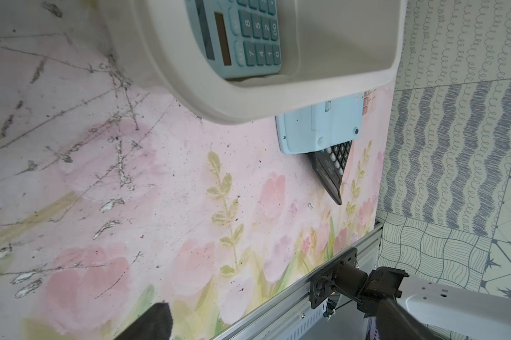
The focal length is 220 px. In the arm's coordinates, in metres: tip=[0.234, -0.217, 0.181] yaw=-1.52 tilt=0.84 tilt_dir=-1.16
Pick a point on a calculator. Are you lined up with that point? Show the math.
Calculator: pixel (233, 26)
Going straight down, the gripper lands at: (148, 222)
Error right in the image ≈ 0.068 m
Error up in the image ≈ 0.160 m
Image right, in the arm's axes = (cos(yaw), sin(yaw)) = (cos(-1.52), sin(-1.52)) = (0.051, -0.999)
Image up, in the arm's axes = (-sin(yaw), cos(yaw)) = (0.999, 0.051)
Move = error right × image right + error up × image up = 0.068 × (0.051, -0.999) + 0.160 × (0.999, 0.051) = (0.163, -0.060) m
Target = tip + move = (0.234, -0.217) + (0.163, -0.060) = (0.397, -0.277) m
Distance to move = √(0.163² + (-0.060)²) = 0.174 m
Lined up (within 0.02 m)? 0.174 ≥ 0.02, so no
